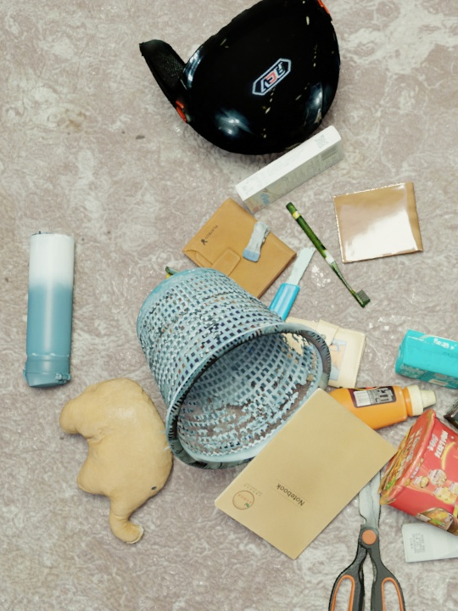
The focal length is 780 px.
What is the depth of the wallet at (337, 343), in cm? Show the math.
Edges: (289, 317), (353, 387)
Real size parallel to the image plane ≈ 13.2 cm
Size in the image = √((353 - 289)² + (387 - 317)²) = 95 px
Depth = focal length · real size / size in the image = 780 · 13.2 / 95 = 108.4 cm
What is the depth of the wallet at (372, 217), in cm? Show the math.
Edges: (338, 228), (417, 216)
Real size parallel to the image plane ≈ 11.4 cm
Size in the image = √((417 - 338)² + (228 - 216)²) = 80 px
Depth = focal length · real size / size in the image = 780 · 11.4 / 80 = 111.2 cm
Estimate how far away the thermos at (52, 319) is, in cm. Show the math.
Edges: (52, 233), (46, 387)
Real size parallel to the image plane ≈ 22.1 cm
Size in the image = √((52 - 46)² + (387 - 233)²) = 154 px
Depth = focal length · real size / size in the image = 780 · 22.1 / 154 = 111.9 cm
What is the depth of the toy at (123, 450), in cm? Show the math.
Edges: (90, 384), (136, 542)
Real size parallel to the image plane ≈ 22.6 cm
Size in the image = √((136 - 90)² + (542 - 384)²) = 165 px
Depth = focal length · real size / size in the image = 780 · 22.6 / 165 = 106.8 cm
